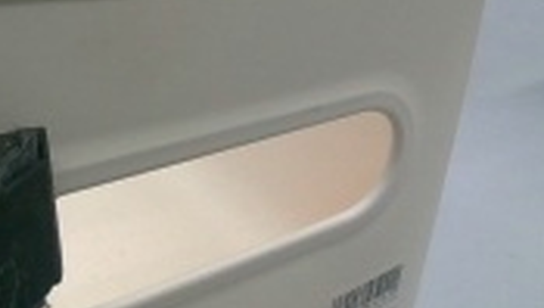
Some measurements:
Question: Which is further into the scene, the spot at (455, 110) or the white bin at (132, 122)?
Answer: The spot at (455, 110)

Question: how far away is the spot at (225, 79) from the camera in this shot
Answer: 12 cm

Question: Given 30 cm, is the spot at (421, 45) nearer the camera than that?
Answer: Yes

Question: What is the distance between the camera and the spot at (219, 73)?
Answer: 12 cm

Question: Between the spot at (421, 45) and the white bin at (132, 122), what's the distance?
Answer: 7 cm

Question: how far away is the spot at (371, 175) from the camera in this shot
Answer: 22 cm

